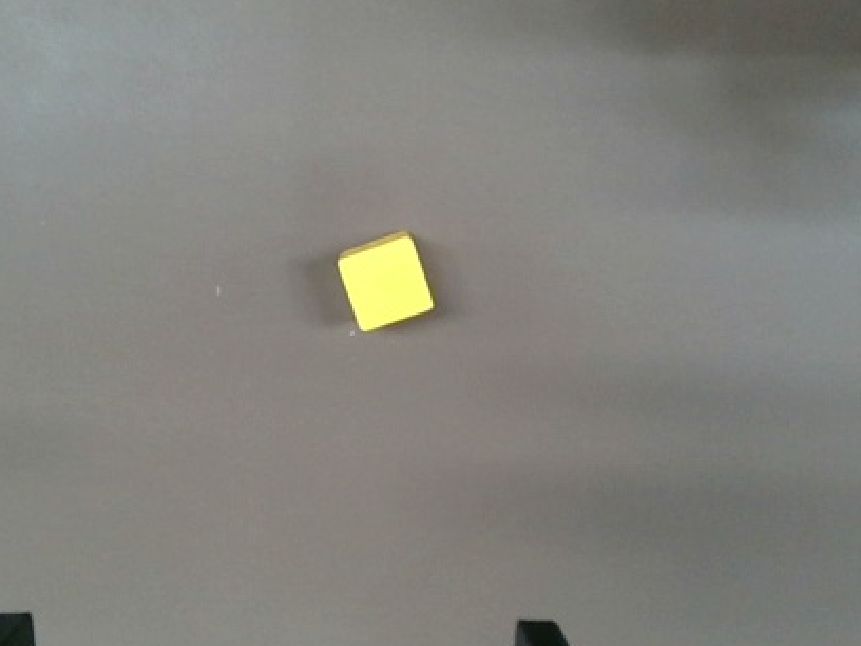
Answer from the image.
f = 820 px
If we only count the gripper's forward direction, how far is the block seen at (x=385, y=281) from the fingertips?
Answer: 37.0 centimeters.
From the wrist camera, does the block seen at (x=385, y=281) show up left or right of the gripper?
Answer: Right.
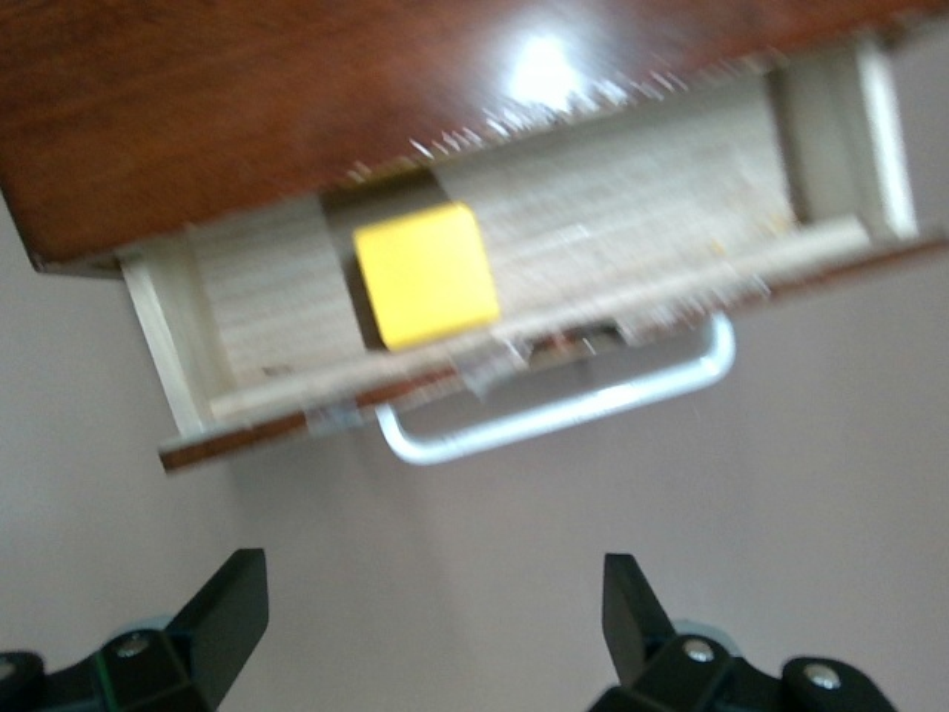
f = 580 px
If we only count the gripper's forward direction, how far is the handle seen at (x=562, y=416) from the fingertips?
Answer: 13.9 centimeters.
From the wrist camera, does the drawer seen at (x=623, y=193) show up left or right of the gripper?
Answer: Right.
